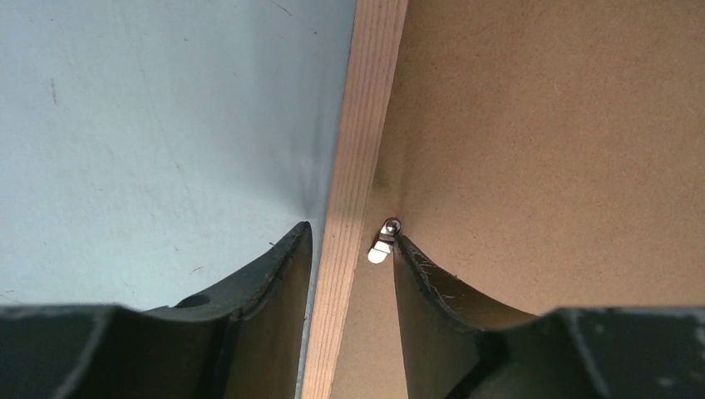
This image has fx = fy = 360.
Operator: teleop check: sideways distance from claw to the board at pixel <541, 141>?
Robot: 7 cm right or so.
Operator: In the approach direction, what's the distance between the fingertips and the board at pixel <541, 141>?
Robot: 2 cm or so.
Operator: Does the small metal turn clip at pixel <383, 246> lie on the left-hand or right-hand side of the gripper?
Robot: Confirmed: right.
